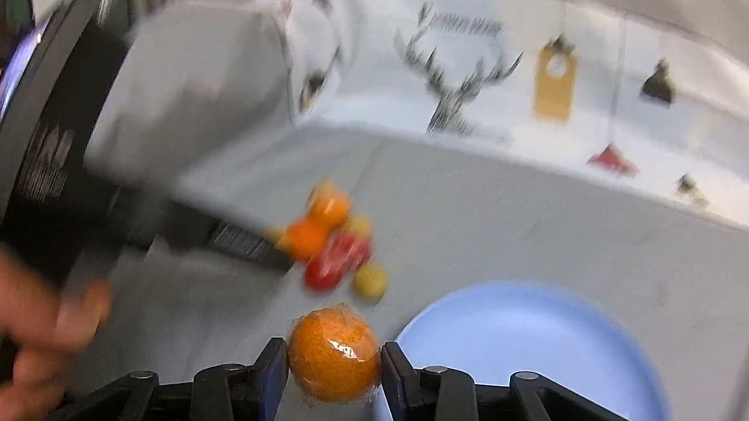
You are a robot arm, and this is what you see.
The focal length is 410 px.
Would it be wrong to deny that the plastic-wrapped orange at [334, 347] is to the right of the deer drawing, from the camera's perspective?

no

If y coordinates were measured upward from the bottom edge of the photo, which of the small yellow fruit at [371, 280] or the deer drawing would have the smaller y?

the small yellow fruit

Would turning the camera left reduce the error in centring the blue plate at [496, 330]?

no

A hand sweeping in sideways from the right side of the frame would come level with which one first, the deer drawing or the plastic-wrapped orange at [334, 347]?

the deer drawing

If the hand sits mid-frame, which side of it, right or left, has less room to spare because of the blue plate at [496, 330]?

right

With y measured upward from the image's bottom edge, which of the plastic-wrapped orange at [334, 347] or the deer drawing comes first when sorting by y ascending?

the plastic-wrapped orange

